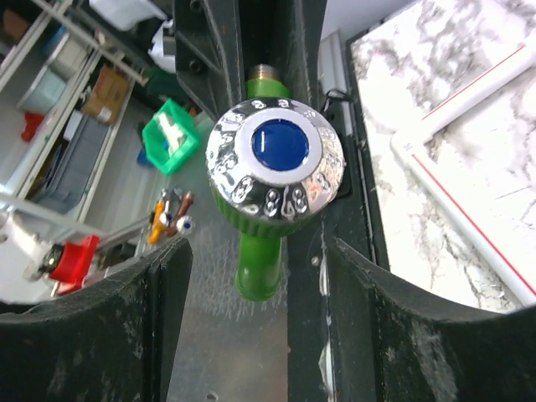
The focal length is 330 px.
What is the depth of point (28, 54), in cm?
227.4
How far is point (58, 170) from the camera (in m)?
2.00
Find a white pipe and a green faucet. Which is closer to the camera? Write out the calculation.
White pipe: pixel (494, 240), depth ~ 30.0 cm
Green faucet: pixel (276, 159), depth ~ 8.4 cm
Compare the depths: 8.4 < 30.0
Closer: green faucet
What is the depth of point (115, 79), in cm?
252.4
